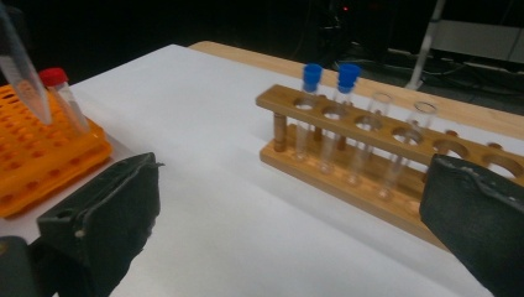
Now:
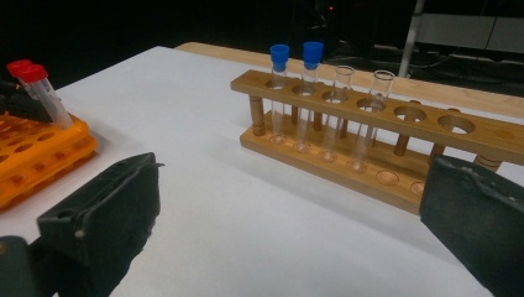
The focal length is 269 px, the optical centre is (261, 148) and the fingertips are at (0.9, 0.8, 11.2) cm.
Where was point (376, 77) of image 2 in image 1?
[417, 107]
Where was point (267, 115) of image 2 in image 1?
[289, 129]
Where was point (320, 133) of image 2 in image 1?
[344, 153]
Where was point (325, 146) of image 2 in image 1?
[351, 169]
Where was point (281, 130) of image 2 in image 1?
[304, 148]
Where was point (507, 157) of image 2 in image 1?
out of view
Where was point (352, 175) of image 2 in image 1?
[379, 202]
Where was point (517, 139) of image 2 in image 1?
out of view
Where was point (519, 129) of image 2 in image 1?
out of view
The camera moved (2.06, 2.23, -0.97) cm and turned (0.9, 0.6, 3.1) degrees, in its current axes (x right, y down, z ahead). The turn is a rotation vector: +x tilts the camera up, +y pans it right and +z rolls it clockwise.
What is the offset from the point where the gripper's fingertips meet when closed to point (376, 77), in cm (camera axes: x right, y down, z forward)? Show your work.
In image 1: (417, 107)
Lens distortion: small
With the camera's turn undone = (417, 107) rotated by (-0.9, -0.6, -3.1) degrees = (411, 103)
Parallax in x = 411 - 376 = 35 px
Pixels from centre = 411 - 261 = 150 px
Depth = (focal length * move right - pixels from centre * move ahead) / parallax = (269 * 2.06 - 150 * (-0.97)) / 35 = (554.14 - (-145.5)) / 35 = 699.64 / 35 = 20.0 cm
Right of the camera ~ 8.7 cm
Down from the camera ~ -5.4 cm
Offset = (right, down, depth) - fingertips = (8.7, -5.4, 20.0) - (0.9, 0.8, 11.2) = (7.8, -6.2, 8.8) cm
Between the fingers? no
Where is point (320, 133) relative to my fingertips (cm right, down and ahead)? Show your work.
In image 1: (344, 153)
Lens distortion: small
With the camera's turn undone = (344, 153) rotated by (-0.9, -0.6, -3.1) degrees = (341, 153)
Parallax in x = 341 - 320 = 21 px
Pixels from centre = 341 - 261 = 80 px
Depth = (focal length * move right - pixels from centre * move ahead) / parallax = (269 * 2.06 - 80 * (-0.97)) / 21 = (554.14 - (-77.6)) / 21 = 631.74 / 21 = 30.1 cm
Right of the camera ~ 6.7 cm
Down from the camera ~ -1.8 cm
Offset = (right, down, depth) - fingertips = (6.7, -1.8, 30.1) - (0.9, 0.8, 11.2) = (5.8, -2.6, 18.9) cm
Between the fingers? no
